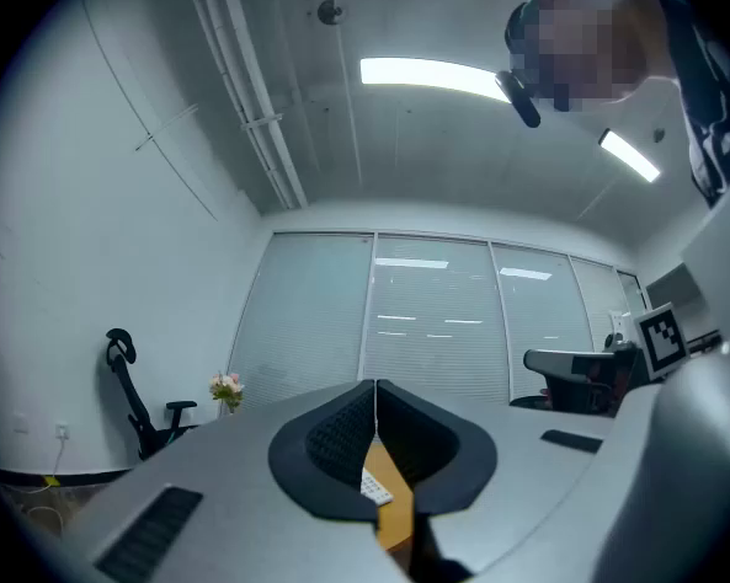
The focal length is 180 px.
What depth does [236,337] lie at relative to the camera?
142.3cm

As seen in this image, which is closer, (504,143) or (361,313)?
(361,313)

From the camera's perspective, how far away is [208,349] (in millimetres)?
1217

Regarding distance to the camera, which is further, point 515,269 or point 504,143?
point 504,143

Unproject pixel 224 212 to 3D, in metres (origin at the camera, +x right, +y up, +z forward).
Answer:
(-1.335, 0.751, 1.462)

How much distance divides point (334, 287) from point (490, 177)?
105.11 inches

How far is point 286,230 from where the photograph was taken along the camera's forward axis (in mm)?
1862

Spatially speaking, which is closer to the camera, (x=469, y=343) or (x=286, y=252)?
(x=469, y=343)

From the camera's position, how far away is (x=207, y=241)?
1298mm

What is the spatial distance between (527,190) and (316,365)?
11.470ft

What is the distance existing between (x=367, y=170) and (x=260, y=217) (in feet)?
4.965

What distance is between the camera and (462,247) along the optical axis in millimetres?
1609

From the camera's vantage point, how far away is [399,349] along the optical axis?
1281mm

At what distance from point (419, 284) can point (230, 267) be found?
5.670ft

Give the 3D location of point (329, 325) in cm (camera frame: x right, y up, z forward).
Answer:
(-27.6, -26.1, 140.9)

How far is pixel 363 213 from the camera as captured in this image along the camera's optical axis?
1.880 m

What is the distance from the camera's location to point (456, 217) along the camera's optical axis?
70.01 inches

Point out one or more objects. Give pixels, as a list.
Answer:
- telephone (376, 486)
